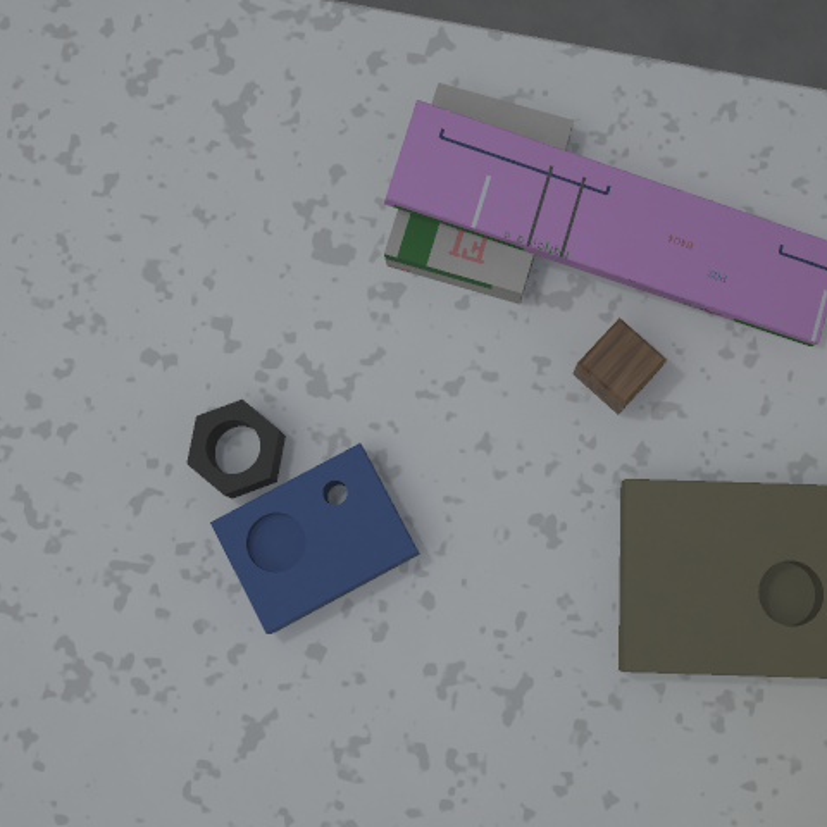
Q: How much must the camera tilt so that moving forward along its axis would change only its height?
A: 9 deg.
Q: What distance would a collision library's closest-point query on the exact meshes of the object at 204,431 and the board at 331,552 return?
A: 4 mm.
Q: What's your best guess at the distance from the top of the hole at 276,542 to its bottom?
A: 6 mm.
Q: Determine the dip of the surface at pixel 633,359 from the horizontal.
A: 0 deg.
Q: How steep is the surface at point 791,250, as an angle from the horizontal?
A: 9 deg.
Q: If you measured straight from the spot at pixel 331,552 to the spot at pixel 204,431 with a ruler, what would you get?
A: 67 mm.
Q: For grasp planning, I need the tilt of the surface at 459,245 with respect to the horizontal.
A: 0 deg.
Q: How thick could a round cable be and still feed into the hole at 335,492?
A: 9 mm.
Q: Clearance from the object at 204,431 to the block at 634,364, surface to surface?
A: 115 mm.
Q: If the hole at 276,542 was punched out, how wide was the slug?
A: 22 mm.
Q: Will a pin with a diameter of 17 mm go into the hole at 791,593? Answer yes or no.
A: Yes.
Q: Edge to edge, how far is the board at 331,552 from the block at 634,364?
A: 86 mm.
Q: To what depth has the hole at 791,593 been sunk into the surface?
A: 12 mm.
